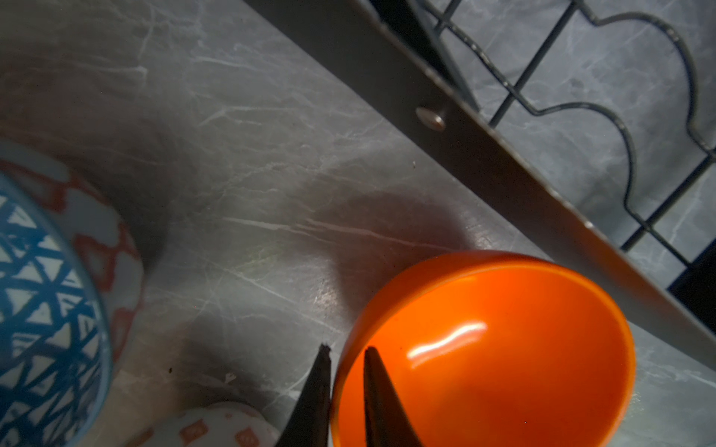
depth separation the point at x=298, y=413 to the point at x=487, y=404 - 62 mm
viewer distance to the point at x=245, y=156 - 117 mm
depth at the point at x=178, y=392 - 148 mm
the point at x=644, y=362 observed depth - 167 mm
Distance (the point at x=472, y=319, the point at x=644, y=362) - 144 mm
the point at x=257, y=138 observed depth - 116 mm
